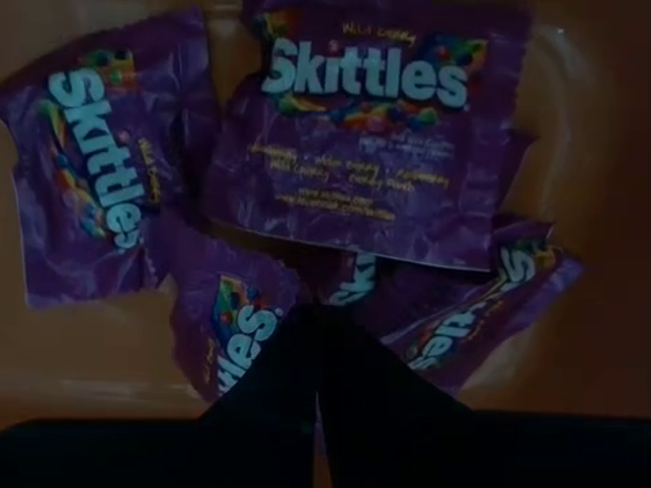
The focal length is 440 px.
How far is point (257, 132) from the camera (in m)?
0.124
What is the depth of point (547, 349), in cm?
15.9
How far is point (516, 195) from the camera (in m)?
0.145
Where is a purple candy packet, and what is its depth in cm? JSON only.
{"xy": [87, 107], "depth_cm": 12.9}
